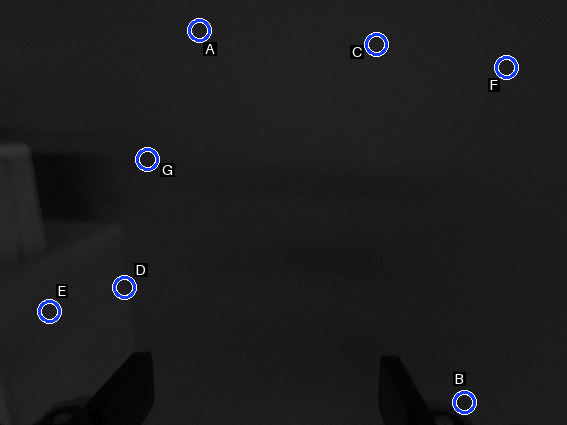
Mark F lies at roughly 39 cm from the camera.
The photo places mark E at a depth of 38 cm.
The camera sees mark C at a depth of 41 cm.
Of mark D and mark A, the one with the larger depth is mark D.
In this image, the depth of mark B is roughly 49 cm.
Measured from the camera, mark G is 47 cm away.
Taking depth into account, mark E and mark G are 20 cm apart.
